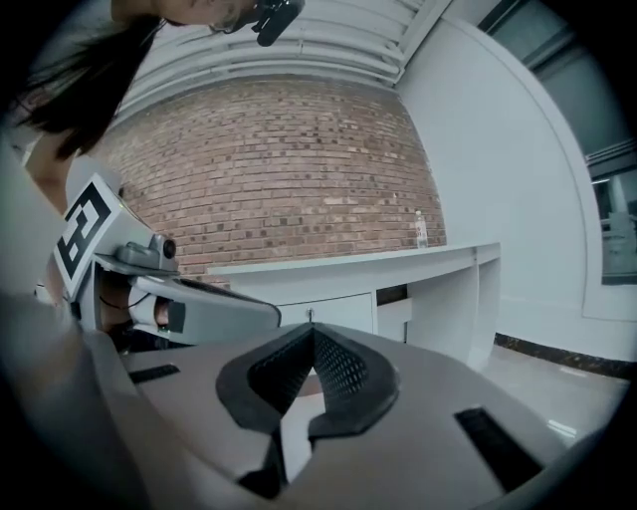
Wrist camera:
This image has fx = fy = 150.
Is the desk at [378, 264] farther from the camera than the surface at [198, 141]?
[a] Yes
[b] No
b
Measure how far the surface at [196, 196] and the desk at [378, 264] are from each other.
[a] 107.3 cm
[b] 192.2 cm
a
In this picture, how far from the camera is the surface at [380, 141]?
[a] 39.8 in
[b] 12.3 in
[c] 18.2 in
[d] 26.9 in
a
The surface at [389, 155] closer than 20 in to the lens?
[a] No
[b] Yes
a
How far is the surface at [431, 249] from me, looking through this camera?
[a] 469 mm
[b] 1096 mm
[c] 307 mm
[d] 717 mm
c
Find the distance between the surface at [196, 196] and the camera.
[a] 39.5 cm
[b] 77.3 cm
b
